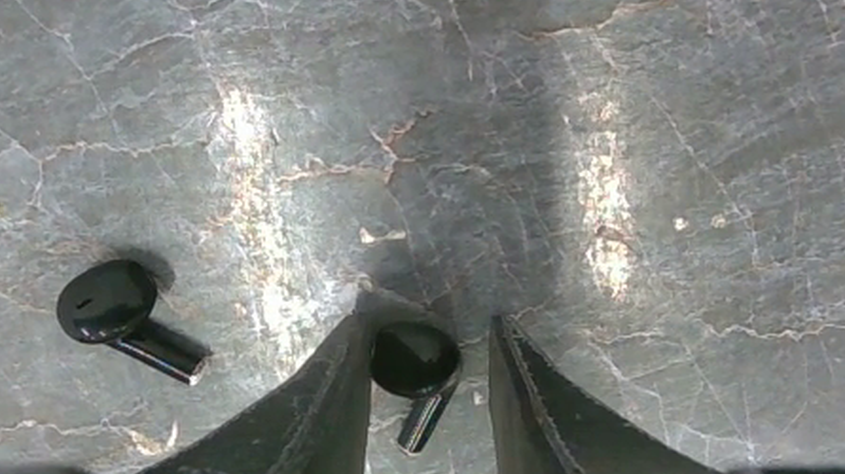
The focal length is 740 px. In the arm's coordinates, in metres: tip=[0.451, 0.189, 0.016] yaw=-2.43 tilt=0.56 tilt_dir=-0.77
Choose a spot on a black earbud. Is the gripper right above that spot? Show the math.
Black earbud: pixel (105, 306)
Going straight down, the gripper lands at: (430, 334)
Offset right in the picture ≈ -0.063 m
Offset up in the picture ≈ 0.008 m
Picture right, in the arm's axes = (cos(yaw), sin(yaw)) = (cos(-2.43), sin(-2.43)) = (-0.757, -0.653)
Picture up, in the arm's axes = (-sin(yaw), cos(yaw)) = (0.653, -0.757)
Move = offset right * picture right + offset up * picture up = -0.063 * (-0.757, -0.653) + 0.008 * (0.653, -0.757) = (0.053, 0.035) m
Target = tip + move = (0.451, 0.189) + (0.053, 0.035) = (0.504, 0.224) m
Length of the move = sqrt(0.053^2 + 0.035^2) = 0.064 m
Lined up (within 0.02 m)? 0.064 >= 0.02, so no
